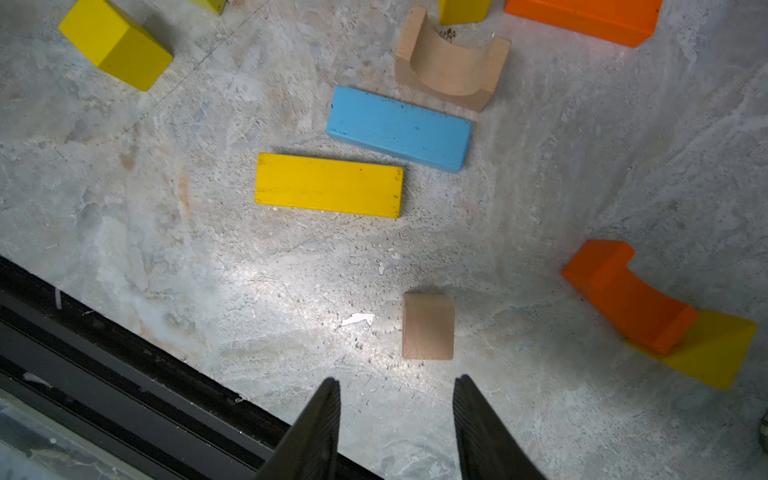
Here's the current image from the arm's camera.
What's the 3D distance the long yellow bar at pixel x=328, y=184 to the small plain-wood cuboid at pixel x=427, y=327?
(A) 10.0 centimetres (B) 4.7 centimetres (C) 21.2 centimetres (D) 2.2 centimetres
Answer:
(A)
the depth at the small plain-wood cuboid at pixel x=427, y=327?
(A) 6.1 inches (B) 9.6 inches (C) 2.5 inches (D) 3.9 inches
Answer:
(A)
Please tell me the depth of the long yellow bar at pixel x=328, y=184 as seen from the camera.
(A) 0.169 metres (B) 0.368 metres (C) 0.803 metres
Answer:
(A)
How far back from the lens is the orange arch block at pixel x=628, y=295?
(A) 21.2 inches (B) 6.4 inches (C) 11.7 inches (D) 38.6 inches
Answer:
(B)
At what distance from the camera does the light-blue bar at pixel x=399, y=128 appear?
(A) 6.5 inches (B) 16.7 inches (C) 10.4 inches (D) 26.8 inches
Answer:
(A)
